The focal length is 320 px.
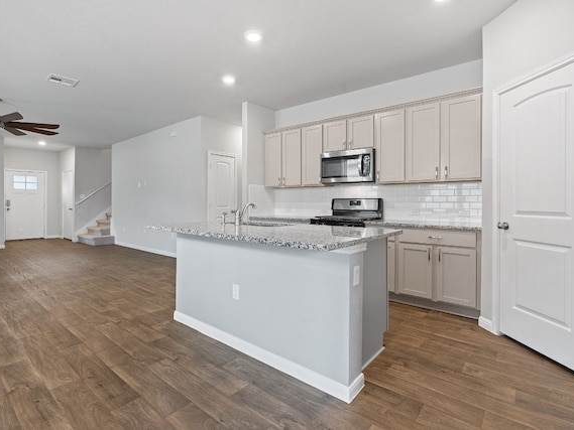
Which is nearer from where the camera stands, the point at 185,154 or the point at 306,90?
the point at 306,90

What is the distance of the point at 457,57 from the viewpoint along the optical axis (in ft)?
11.6

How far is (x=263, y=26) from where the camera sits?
114 inches

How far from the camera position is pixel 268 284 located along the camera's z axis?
220cm

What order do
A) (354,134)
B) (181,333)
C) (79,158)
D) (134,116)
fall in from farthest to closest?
(79,158), (134,116), (354,134), (181,333)

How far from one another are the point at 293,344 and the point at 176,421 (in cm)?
78

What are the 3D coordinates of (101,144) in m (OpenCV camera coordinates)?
(-4.81, -1.83, 8.31)

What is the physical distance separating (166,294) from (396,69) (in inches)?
150

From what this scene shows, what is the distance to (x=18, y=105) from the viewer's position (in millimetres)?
4932

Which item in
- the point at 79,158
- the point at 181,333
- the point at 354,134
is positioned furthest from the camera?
the point at 79,158

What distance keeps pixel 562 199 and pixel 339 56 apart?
2.41 meters

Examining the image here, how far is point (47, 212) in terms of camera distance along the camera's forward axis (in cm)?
940

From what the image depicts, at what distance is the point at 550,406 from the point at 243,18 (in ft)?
11.1

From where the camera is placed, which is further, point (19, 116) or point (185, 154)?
point (185, 154)

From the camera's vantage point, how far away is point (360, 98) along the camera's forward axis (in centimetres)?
451

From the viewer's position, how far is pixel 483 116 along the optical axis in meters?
2.94

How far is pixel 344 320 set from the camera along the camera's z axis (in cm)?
183

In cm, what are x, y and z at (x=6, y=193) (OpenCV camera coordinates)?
(-759, -57, 864)

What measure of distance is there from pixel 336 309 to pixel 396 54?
2883 millimetres

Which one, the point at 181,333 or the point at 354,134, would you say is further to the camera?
the point at 354,134

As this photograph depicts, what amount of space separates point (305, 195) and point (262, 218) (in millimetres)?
750

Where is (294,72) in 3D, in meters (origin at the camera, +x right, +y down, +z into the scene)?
(0.08, -1.71, 3.87)

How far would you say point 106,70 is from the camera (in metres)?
3.74
